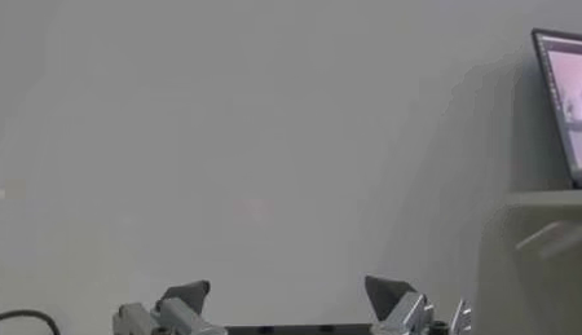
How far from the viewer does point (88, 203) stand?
1.805ft

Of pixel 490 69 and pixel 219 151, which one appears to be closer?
pixel 219 151

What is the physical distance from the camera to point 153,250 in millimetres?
562

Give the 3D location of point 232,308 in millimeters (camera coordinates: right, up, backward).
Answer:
(-82, -194, -576)

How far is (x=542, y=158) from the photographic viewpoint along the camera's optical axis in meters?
0.703

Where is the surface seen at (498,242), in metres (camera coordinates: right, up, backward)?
(0.323, -0.118, -0.671)

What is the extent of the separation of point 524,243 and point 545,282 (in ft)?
0.250

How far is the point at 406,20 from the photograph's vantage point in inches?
26.49

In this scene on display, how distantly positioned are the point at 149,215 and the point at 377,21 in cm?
43.6

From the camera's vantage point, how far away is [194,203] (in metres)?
0.579

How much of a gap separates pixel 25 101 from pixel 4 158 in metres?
0.077

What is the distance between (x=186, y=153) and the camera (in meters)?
0.582

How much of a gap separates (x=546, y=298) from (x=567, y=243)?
0.468 feet

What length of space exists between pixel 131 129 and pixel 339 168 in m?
0.294

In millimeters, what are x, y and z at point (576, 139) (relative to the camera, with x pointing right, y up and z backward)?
(407, 40, -625)

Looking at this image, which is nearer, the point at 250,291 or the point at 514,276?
the point at 250,291

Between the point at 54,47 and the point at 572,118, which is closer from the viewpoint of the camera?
the point at 54,47

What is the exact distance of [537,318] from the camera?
0.668m

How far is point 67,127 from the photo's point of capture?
1.814ft

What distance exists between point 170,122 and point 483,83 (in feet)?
1.594

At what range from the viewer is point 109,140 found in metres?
0.562
